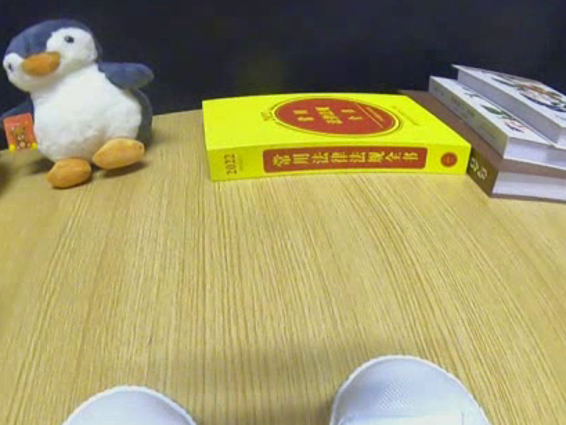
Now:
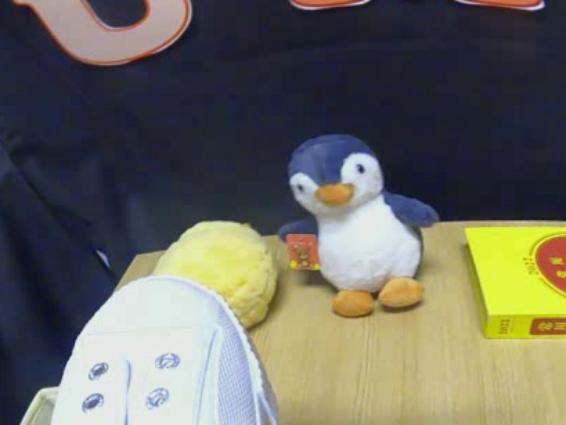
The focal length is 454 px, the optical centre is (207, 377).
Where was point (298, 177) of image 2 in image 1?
[8, 57]
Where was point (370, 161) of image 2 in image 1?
[81, 33]
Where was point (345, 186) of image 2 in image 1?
[49, 54]
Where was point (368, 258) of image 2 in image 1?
[77, 120]
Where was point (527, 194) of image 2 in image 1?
[288, 81]
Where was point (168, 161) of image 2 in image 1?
out of view
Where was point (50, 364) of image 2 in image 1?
out of view
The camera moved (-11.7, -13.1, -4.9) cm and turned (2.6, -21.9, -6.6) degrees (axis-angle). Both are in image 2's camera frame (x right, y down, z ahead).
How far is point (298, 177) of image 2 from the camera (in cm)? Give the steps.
Match in image 1: (8, 57)
Lens distortion: too large to triangulate
Estimated depth ≈ 41.7 cm
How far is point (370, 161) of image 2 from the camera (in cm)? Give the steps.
Match in image 1: (81, 33)
Lens distortion: too large to triangulate
Estimated depth ≈ 38.9 cm
